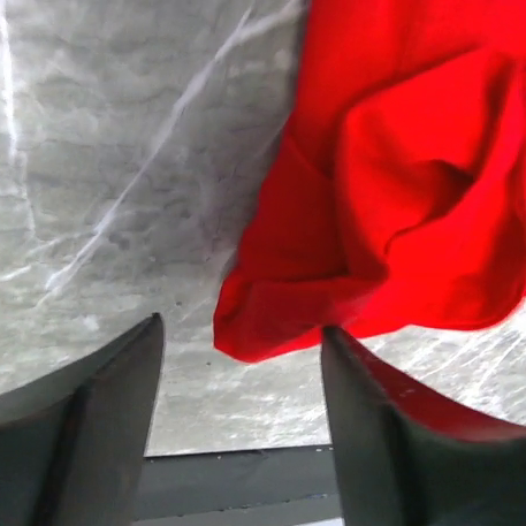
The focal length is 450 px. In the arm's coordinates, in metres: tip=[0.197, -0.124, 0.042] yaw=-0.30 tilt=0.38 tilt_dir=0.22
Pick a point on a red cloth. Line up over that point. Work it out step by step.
Red cloth: at (447, 183)
Going straight down, the gripper lands at: (222, 283)
Gap right in the image: about 0.071 m
Gap up in the image: about 0.040 m
Image right, in the arm's axes = (cos(yaw), sin(yaw)) = (cos(-0.30), sin(-0.30)) = (0.955, -0.296)
Image up, in the arm's axes = (-sin(yaw), cos(yaw)) = (0.296, 0.955)
Move = gap right * image right + gap up * image up = 0.071 * (0.955, -0.296) + 0.040 * (0.296, 0.955) = (0.080, 0.017) m
Goal = tip + move = (0.197, -0.124) + (0.080, 0.017) = (0.277, -0.107) m
Length of the move = sqrt(0.080^2 + 0.017^2) = 0.082 m
Already lined up (within 0.02 m)? 0.082 >= 0.02, so no
